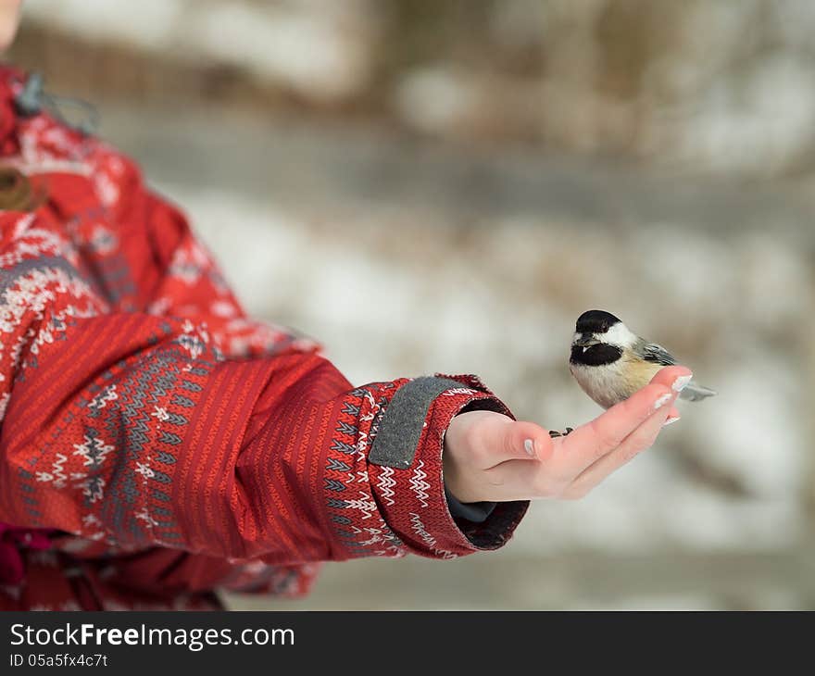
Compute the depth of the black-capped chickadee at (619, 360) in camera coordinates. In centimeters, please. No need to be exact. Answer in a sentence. From where the picture was taken, the black-capped chickadee at (619, 360) is about 92cm away.
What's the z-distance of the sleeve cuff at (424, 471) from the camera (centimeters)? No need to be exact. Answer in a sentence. The z-distance from the camera to the sleeve cuff at (424, 471) is 94cm.
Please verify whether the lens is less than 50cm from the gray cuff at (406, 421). no
